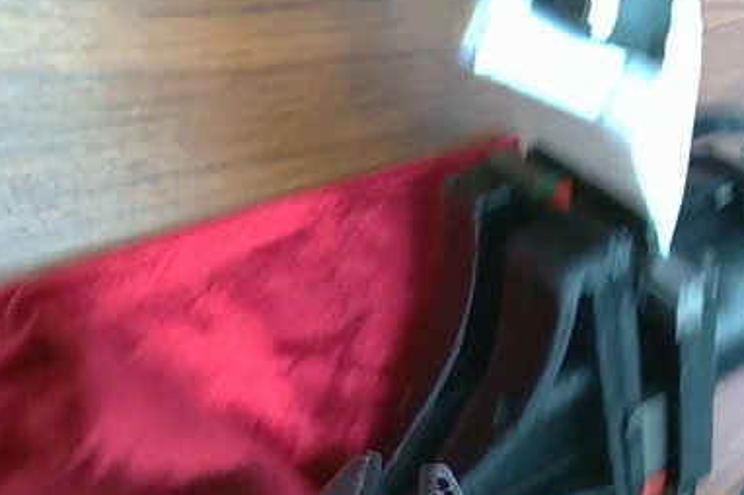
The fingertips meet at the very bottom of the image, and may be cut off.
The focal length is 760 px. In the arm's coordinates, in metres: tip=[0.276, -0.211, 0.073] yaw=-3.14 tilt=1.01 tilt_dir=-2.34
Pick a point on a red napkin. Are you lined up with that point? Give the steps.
Red napkin: pixel (145, 404)
Where the gripper would land if it went straight down: (219, 416)
Offset right in the picture: about -0.020 m
Offset up in the picture: about 0.007 m
Picture right, in the arm's axes = (cos(yaw), sin(yaw)) = (cos(-3.14), sin(-3.14)) = (-1.000, -0.002)
Picture up, in the arm's axes = (-sin(yaw), cos(yaw)) = (0.002, -1.000)
Move = offset right * picture right + offset up * picture up = -0.020 * (-1.000, -0.002) + 0.007 * (0.002, -1.000) = (0.020, -0.007) m
New position = tip + move = (0.276, -0.211) + (0.020, -0.007) = (0.296, -0.218) m
Length of the move = sqrt(0.020^2 + (-0.007)^2) = 0.021 m
Lined up (within 0.02 m)? 0.021 >= 0.02, so no
